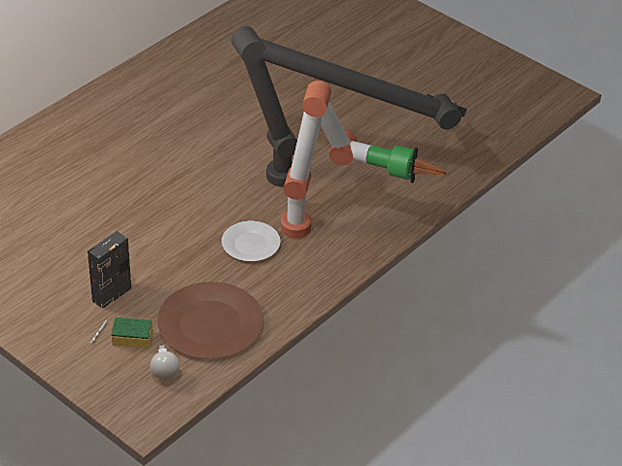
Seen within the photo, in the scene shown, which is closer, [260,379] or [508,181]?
[260,379]

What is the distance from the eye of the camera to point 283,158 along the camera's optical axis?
12.967 ft

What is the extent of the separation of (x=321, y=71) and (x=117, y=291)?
0.725 meters

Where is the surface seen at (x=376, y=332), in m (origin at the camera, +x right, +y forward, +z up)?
(0.193, 4.500, -0.293)

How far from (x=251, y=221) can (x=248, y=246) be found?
0.260ft

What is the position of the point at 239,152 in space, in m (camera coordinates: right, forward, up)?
(-0.191, 4.095, 0.214)

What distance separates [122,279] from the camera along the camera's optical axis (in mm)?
3661

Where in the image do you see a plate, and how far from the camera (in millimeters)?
(251, 241), 3840 millimeters

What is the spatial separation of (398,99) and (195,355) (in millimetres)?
815

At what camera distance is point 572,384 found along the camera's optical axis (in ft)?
14.351

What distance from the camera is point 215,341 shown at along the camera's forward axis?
358.8cm

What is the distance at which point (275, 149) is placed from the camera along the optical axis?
3.914 meters

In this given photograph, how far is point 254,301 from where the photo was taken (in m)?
3.671

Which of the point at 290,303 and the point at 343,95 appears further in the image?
the point at 343,95

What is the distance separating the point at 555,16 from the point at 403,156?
2.235 metres

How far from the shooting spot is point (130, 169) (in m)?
4.032

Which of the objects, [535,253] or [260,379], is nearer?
[260,379]

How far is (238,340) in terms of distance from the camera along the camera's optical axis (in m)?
3.584
